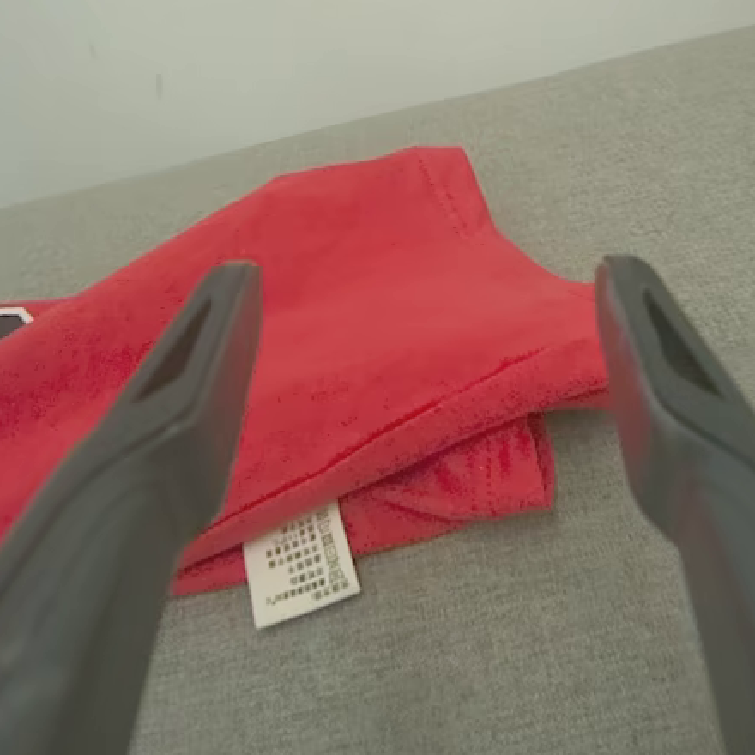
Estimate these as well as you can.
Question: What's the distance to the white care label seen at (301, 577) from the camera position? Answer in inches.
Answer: 8.2 inches or so.

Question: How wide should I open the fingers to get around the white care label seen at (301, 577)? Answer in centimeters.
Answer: That'd be about 2.7 centimeters.

